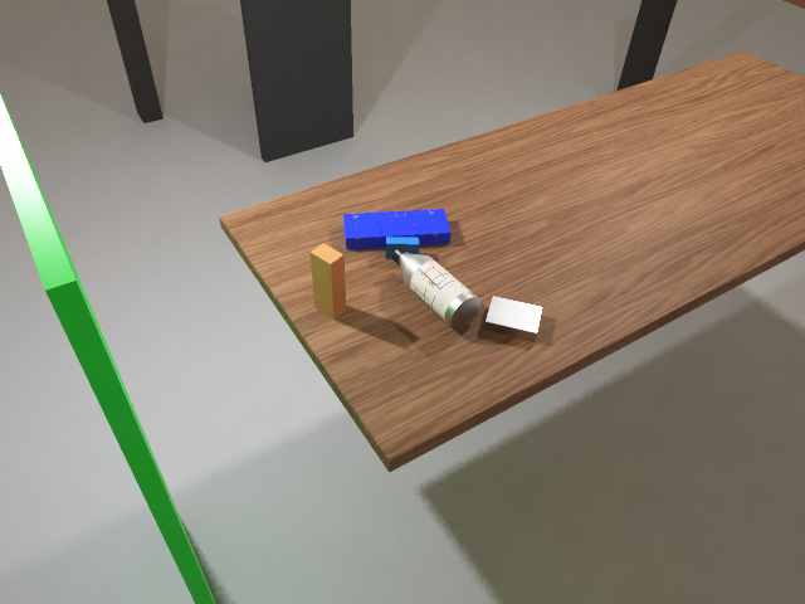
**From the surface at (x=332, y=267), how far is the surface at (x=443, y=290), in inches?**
7.1

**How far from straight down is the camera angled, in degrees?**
46

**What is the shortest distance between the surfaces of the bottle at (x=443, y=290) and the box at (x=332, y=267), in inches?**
4.2

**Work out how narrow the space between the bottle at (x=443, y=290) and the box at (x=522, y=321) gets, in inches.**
0.6

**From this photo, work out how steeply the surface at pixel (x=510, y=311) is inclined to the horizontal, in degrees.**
0

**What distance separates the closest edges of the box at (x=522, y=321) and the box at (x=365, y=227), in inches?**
6.6

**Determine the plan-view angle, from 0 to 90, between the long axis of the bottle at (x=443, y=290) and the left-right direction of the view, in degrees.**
53

